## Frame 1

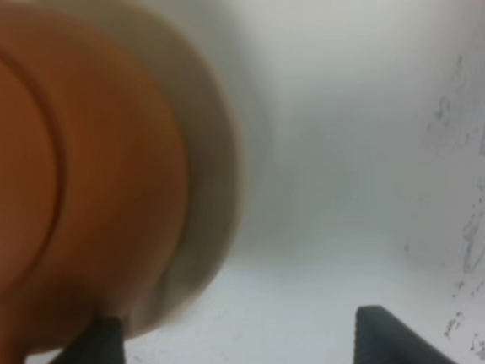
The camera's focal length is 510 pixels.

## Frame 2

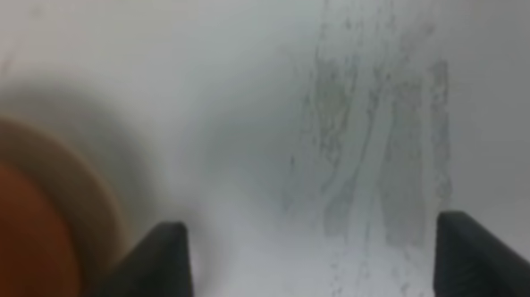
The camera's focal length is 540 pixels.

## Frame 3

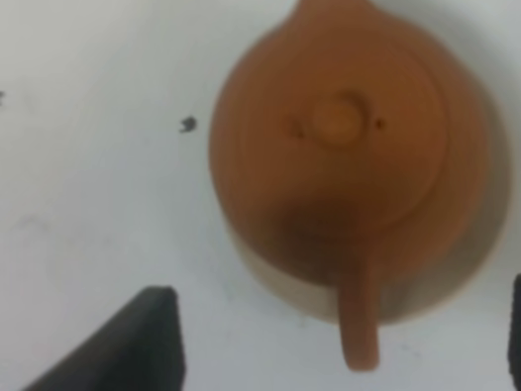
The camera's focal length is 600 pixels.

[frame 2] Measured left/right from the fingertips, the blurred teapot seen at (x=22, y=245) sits 0.078 m left.
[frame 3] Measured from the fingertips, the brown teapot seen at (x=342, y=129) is 0.056 m away.
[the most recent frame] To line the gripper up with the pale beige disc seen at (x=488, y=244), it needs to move 0.062 m right.
